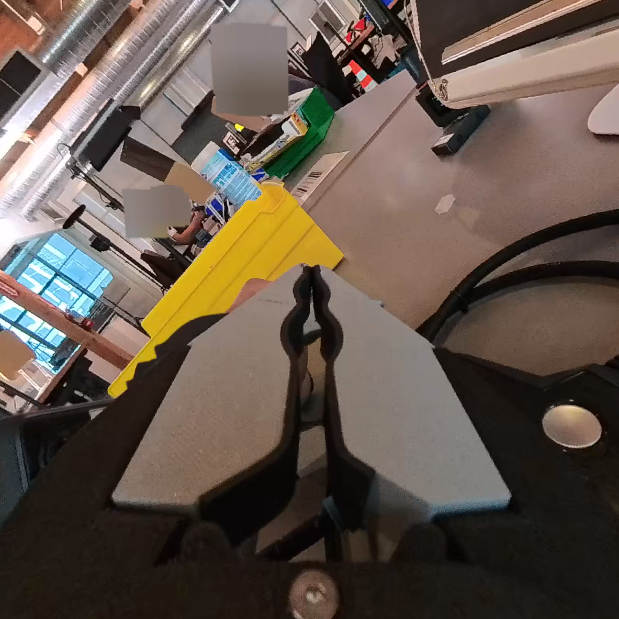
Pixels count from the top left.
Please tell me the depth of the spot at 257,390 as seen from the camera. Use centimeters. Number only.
8.4
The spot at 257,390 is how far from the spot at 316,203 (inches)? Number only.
26.7
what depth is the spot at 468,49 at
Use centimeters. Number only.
22.9
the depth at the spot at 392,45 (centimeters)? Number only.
460.7
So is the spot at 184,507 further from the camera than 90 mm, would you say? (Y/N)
N
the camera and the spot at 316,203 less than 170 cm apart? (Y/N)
Y
